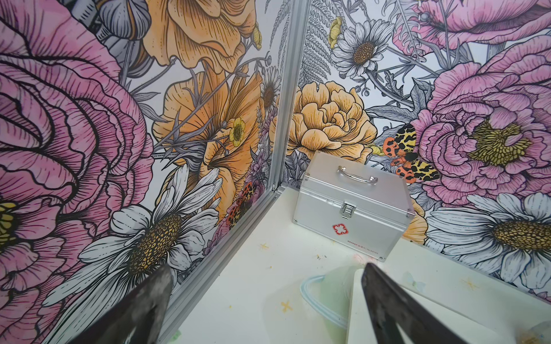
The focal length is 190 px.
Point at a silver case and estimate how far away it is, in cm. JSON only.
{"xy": [377, 222], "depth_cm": 45.2}
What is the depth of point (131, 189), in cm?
26.1
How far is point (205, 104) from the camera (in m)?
0.327
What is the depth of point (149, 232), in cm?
31.2
